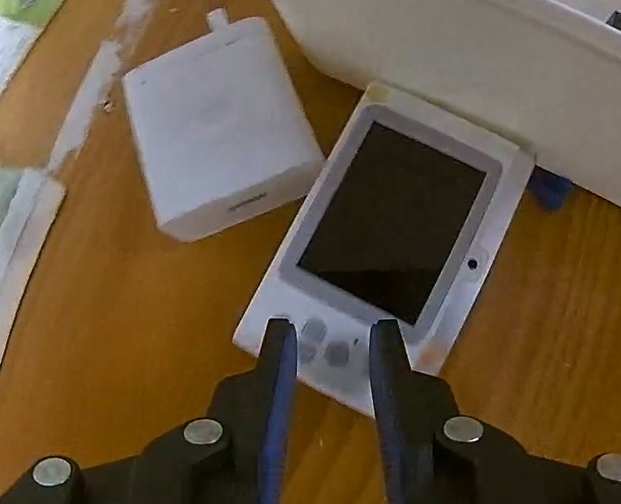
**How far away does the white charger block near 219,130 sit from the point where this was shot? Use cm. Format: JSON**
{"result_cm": 14.4}

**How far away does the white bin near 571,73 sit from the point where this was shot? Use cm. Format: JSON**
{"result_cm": 9.0}

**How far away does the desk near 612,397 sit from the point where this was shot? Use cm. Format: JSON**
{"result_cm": 14.5}

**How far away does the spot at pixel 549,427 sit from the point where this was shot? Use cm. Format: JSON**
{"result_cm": 14.7}

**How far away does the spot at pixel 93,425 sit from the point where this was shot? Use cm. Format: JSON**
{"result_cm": 16.8}

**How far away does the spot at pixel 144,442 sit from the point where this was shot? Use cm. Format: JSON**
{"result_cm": 16.4}

